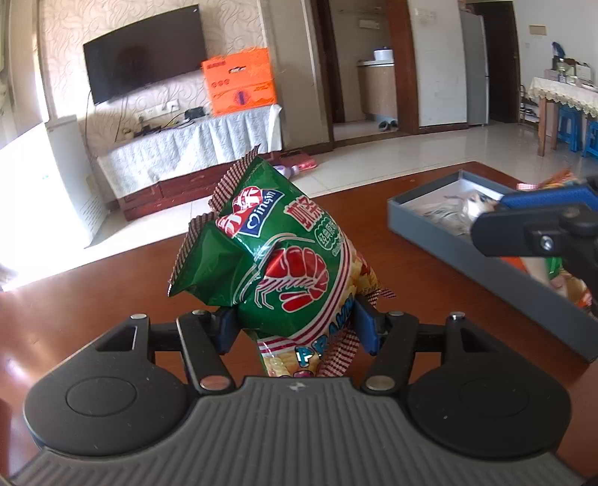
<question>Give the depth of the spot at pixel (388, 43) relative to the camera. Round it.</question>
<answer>About 10 feet</answer>
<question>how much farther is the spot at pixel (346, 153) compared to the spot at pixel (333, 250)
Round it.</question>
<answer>About 7 feet</answer>
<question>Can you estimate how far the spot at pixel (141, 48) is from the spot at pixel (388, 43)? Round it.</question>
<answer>About 11 feet</answer>
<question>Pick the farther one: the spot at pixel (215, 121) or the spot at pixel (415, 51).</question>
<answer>The spot at pixel (415, 51)</answer>
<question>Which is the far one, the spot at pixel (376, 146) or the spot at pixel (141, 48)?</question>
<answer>The spot at pixel (376, 146)</answer>
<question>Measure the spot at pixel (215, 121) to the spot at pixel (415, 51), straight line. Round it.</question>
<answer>About 7 feet</answer>
